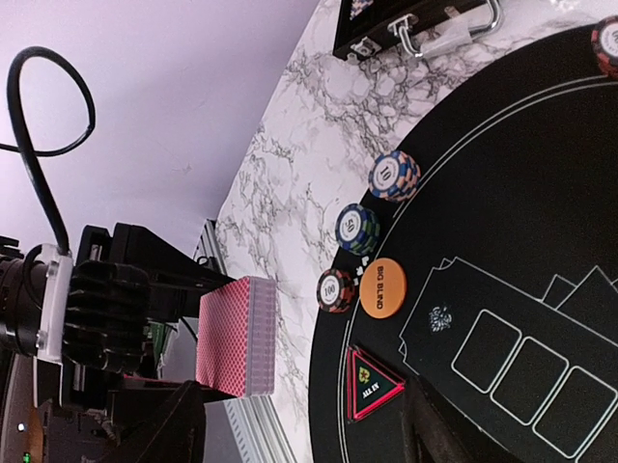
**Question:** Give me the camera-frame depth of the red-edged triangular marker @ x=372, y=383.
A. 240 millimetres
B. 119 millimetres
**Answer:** A. 240 millimetres

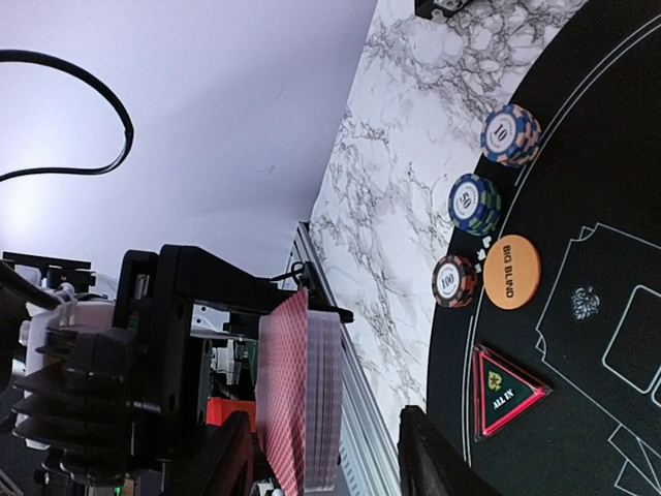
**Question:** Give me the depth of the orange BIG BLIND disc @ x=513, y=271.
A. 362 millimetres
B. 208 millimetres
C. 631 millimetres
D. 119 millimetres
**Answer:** B. 208 millimetres

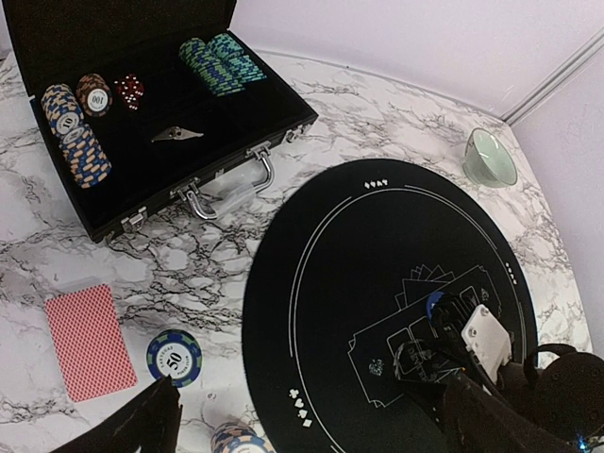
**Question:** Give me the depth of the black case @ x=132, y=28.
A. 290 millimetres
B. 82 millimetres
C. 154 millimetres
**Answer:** A. 290 millimetres

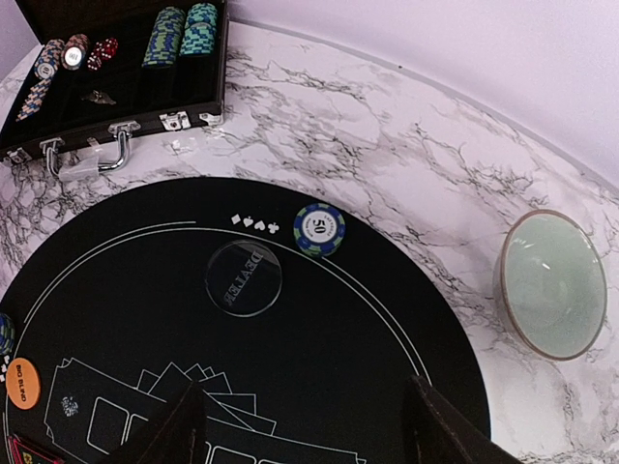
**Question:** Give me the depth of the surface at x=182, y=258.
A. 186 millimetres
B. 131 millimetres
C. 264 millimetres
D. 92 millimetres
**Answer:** C. 264 millimetres

